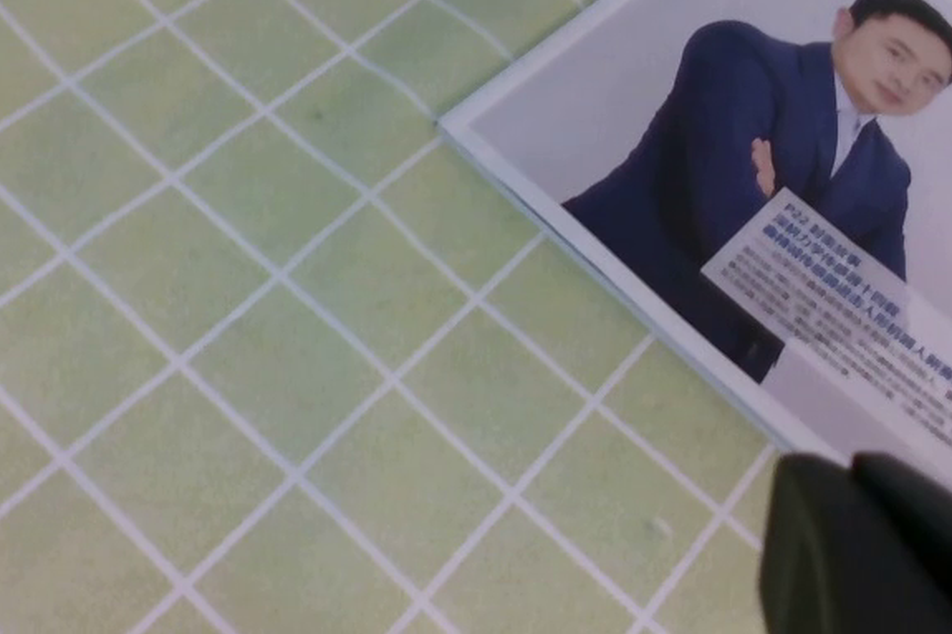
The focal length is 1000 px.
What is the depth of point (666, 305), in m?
0.319
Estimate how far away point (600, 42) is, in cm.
36.0
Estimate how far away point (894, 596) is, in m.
0.085
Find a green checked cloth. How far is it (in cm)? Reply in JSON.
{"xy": [260, 374], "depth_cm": 28.9}
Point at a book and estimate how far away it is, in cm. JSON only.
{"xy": [742, 138], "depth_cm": 35.2}
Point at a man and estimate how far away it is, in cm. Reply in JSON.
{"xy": [765, 115], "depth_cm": 35.8}
